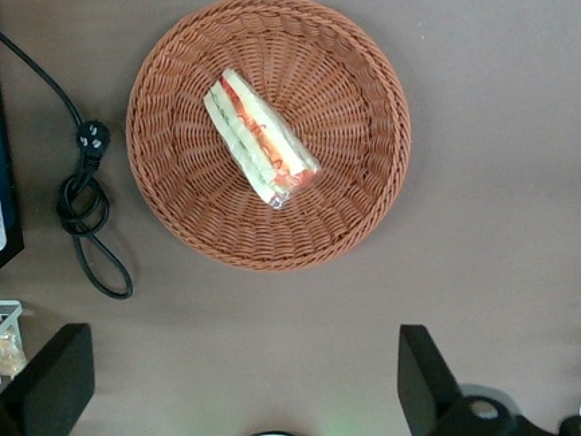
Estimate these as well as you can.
Is the basket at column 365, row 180 positioned to the left or right of the gripper in this frame? Right
How far in front of the end effector tip, along its axis, is the basket? 0.411 meters
State the distance between the gripper fingertips and the sandwich. 0.341 meters
